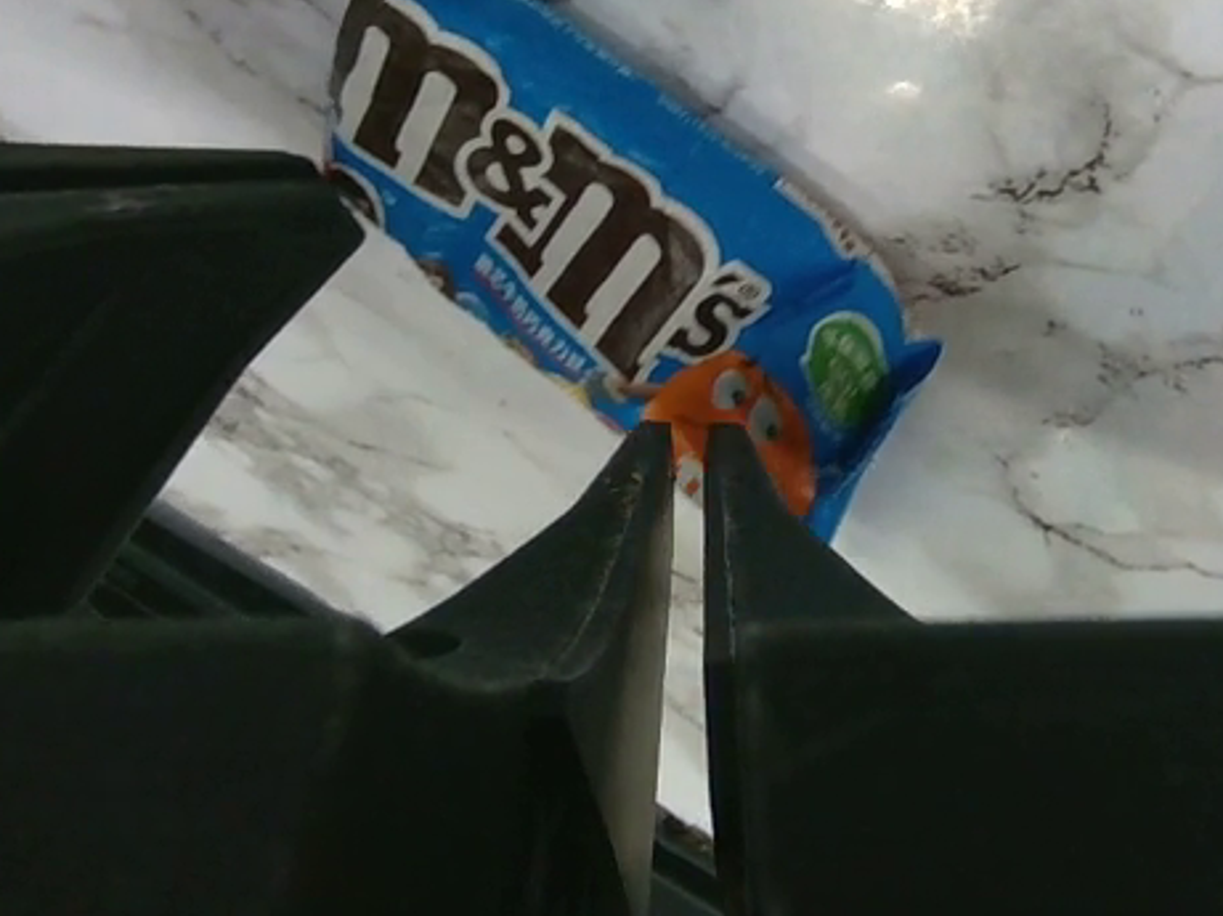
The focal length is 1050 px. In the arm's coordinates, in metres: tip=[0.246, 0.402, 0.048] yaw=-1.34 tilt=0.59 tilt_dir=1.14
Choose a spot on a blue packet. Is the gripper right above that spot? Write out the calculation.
Blue packet: at (651, 264)
Where the gripper would land: (783, 340)
Error right in the picture ≈ -0.011 m
Error up in the picture ≈ 0.022 m
Picture right, in the arm's axes = (cos(yaw), sin(yaw)) = (cos(-1.34), sin(-1.34)) = (0.229, -0.973)
Picture up, in the arm's axes = (-sin(yaw), cos(yaw)) = (0.973, 0.229)
Move = error right × picture right + error up × picture up = -0.011 × (0.229, -0.973) + 0.022 × (0.973, 0.229) = (0.019, 0.016) m
Target = tip + move = (0.246, 0.402) + (0.019, 0.016) = (0.265, 0.418) m
Distance to move = √(0.019² + 0.016²) = 0.025 m
Lined up (within 0.02 m)? 0.025 ≥ 0.02, so no
